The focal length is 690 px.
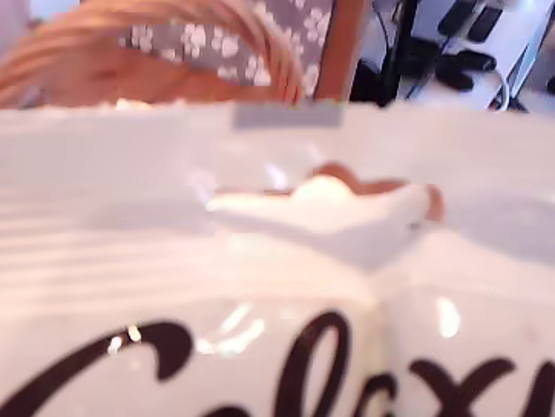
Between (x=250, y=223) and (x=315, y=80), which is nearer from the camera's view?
(x=250, y=223)

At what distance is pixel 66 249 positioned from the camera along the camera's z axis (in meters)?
0.068

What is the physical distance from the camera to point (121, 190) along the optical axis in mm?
72

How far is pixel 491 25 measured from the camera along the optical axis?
1.920m

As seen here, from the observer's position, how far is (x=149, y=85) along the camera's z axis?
2.376 ft

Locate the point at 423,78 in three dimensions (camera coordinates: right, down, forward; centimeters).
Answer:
(33.3, -29.4, 165.4)

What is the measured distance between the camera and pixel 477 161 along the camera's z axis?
0.080 meters

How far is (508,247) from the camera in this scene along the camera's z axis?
0.254 ft

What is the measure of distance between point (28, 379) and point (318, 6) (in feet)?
2.156

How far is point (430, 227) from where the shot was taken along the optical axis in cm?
7.8

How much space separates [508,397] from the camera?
2.73 inches

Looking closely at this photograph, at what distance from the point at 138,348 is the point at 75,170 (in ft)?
0.065

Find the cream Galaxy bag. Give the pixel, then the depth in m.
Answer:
[230,397], 0.066 m

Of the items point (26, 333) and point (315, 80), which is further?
point (315, 80)

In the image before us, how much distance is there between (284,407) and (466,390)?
0.71 inches

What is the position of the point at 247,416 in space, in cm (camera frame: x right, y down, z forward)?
(-0.3, 2.0, 6.6)
